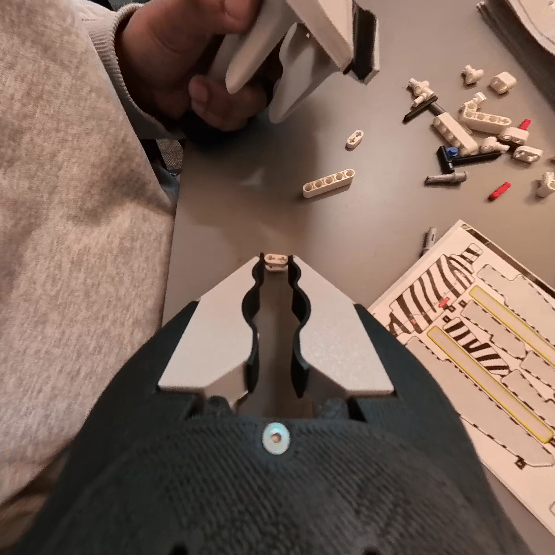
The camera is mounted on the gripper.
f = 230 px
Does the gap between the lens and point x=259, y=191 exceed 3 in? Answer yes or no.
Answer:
Yes.
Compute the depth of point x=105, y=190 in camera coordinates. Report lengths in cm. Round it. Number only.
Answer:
15
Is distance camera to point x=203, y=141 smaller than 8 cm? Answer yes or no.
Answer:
No.
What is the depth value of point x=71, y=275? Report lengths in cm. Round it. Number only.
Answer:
14
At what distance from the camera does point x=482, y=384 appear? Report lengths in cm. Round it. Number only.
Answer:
13
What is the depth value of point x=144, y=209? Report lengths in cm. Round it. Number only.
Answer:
17
